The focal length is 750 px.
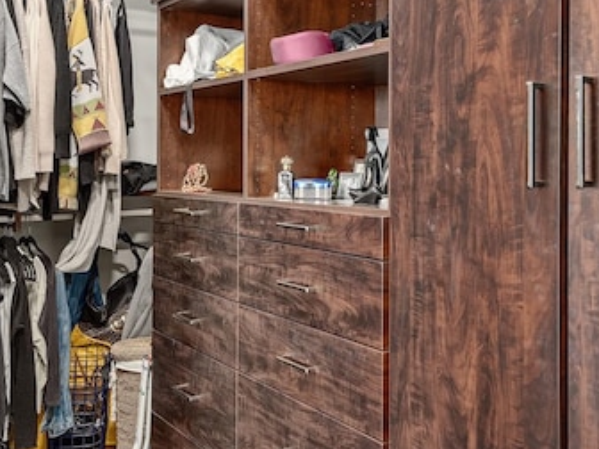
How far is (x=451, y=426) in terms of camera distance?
4.39ft

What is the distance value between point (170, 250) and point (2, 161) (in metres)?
0.76

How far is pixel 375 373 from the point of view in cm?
152

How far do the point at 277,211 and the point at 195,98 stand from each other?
846mm

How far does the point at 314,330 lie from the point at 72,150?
4.91ft

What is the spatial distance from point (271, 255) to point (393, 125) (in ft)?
1.78

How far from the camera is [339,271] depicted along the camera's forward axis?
1.60 m

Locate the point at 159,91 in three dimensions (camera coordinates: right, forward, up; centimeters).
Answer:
(-47, 248, 45)

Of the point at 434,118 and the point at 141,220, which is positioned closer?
the point at 434,118

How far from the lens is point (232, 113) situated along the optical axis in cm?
258

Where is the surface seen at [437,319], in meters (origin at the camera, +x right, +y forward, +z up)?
(0.25, 1.35, -0.17)

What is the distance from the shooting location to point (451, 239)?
1310 millimetres

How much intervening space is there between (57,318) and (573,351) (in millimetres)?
2183

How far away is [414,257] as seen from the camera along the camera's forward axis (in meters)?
1.40

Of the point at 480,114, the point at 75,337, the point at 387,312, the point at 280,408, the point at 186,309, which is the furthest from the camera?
the point at 75,337

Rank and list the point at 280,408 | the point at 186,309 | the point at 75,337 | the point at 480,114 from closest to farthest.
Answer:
the point at 480,114 < the point at 280,408 < the point at 186,309 < the point at 75,337

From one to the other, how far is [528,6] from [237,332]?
1.18 m

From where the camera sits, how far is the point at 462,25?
1266 millimetres

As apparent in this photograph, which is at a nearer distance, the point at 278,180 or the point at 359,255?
the point at 359,255

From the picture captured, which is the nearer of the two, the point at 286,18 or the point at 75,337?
the point at 286,18

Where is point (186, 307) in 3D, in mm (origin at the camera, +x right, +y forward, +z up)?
(-343, 2265, -249)

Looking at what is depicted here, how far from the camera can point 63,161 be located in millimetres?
2831

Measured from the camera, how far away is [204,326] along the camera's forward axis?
2.17m
